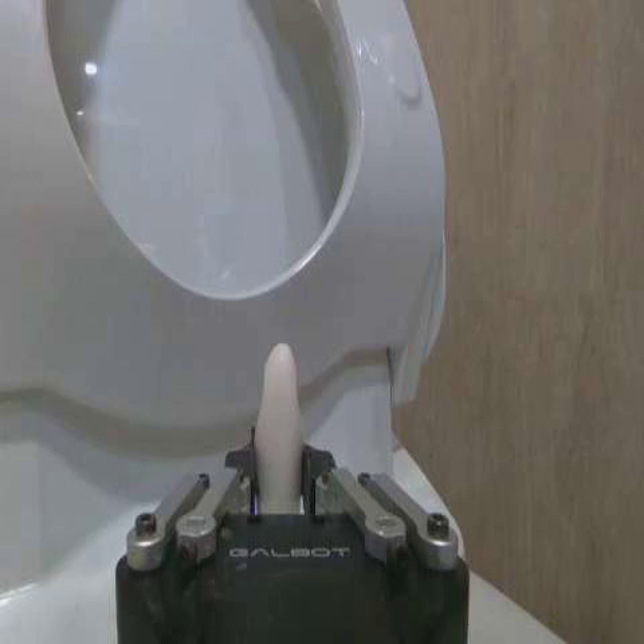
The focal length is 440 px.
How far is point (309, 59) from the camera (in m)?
0.37
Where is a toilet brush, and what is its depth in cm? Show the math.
Position in the image: (278, 427)
Edges: (254, 431), (302, 427)
Span in the image = √((302 − 254)² + (431 − 427)²) = 48 px
Physical span ≈ 2.0 cm
Depth = focal length × physical span ÷ span in the image = 440 × 2.0 ÷ 48 = 18.3 cm
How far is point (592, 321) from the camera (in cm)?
51.7
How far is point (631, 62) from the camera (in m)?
0.48
